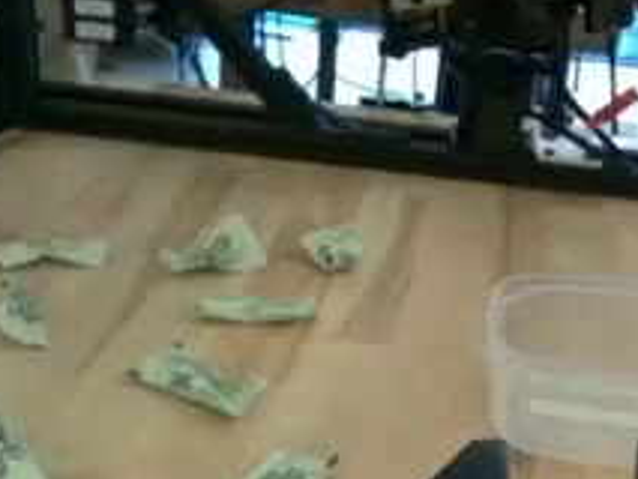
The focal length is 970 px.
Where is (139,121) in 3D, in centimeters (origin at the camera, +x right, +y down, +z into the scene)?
(-12.9, -8.6, 77.9)

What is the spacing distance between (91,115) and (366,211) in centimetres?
24.2

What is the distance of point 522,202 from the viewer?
27.70 inches

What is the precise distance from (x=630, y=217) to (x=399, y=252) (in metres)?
0.199

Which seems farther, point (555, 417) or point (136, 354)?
point (136, 354)

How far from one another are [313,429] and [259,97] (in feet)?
1.344

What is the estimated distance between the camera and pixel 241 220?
2.023 ft

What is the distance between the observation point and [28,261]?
55.8 cm

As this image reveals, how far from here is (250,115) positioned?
0.795 metres

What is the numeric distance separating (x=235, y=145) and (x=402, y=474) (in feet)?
1.414

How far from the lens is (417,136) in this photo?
769mm

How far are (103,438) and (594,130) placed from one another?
1.552 ft

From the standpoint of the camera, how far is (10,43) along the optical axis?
0.775 m

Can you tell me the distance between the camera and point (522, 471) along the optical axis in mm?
387

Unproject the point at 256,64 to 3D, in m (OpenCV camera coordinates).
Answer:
(-0.043, -0.130, 0.772)

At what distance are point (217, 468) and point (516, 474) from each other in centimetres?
11.8

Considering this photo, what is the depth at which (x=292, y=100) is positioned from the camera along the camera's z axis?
772 millimetres

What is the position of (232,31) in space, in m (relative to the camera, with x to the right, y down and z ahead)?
(-0.060, -0.154, 0.774)

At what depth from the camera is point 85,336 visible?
0.481 metres

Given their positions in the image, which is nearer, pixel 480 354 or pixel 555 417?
pixel 555 417
